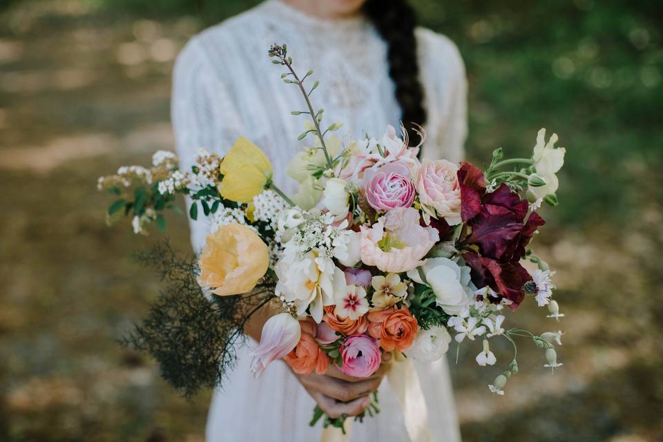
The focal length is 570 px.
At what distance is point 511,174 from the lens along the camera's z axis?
3.06 ft

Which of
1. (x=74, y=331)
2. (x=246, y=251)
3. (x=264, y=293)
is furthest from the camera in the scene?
(x=74, y=331)

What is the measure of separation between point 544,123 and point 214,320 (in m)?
5.37

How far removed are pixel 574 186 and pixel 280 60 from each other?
377 centimetres

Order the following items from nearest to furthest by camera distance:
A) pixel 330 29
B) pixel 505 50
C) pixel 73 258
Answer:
pixel 330 29 → pixel 73 258 → pixel 505 50

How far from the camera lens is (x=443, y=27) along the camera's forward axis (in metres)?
7.95

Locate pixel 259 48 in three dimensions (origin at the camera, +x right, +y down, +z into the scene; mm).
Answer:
(-190, -454, 1504)

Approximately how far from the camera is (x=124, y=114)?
6707 mm

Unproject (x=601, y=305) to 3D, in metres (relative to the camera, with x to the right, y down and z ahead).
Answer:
(1.67, 0.52, 3.53)

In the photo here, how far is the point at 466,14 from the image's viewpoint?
8.07 meters

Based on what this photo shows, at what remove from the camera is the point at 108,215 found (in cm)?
117

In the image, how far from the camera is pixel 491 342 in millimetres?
3318

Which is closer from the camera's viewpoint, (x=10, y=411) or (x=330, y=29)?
(x=330, y=29)

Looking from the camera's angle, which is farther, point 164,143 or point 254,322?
point 164,143

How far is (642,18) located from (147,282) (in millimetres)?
6089

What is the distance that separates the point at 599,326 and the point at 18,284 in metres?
3.74

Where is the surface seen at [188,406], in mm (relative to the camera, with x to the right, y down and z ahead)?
(-757, 984, 3031)

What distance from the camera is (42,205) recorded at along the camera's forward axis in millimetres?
4812

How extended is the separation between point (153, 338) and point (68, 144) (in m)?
5.51

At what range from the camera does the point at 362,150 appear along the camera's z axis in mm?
955

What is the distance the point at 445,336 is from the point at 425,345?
37mm

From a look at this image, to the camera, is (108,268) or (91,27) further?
(91,27)

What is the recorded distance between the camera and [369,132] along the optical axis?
5.05 ft
